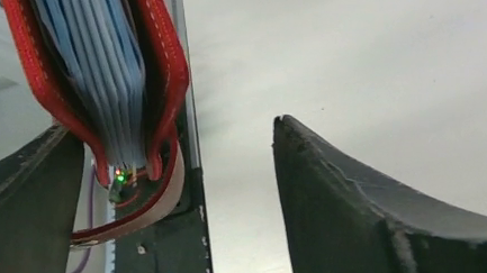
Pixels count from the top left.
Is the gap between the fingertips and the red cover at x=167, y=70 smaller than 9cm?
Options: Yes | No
Yes
